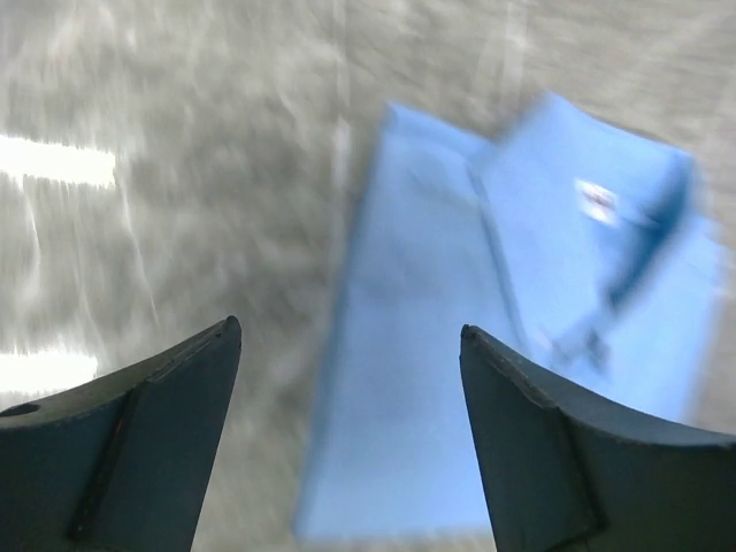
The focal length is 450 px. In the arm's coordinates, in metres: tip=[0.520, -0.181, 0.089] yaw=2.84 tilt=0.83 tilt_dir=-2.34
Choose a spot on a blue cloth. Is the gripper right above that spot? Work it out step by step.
Blue cloth: at (558, 238)
Where the gripper would land: (288, 294)
Offset right in the image ≈ 0.136 m
Offset up in the image ≈ 0.025 m
Image right, in the arm's axes = (cos(yaw), sin(yaw)) = (cos(2.84), sin(2.84)) = (-0.955, 0.297)
Image up, in the arm's axes = (-sin(yaw), cos(yaw)) = (-0.297, -0.955)
Move = offset right × image right + offset up × image up = 0.136 × (-0.955, 0.297) + 0.025 × (-0.297, -0.955) = (-0.137, 0.017) m
Goal = tip + move = (0.520, -0.181) + (-0.137, 0.017) = (0.383, -0.164) m
Length of the move = √((-0.137)² + 0.017²) = 0.138 m
Lined up (within 0.02 m)? 0.138 ≥ 0.02, so no
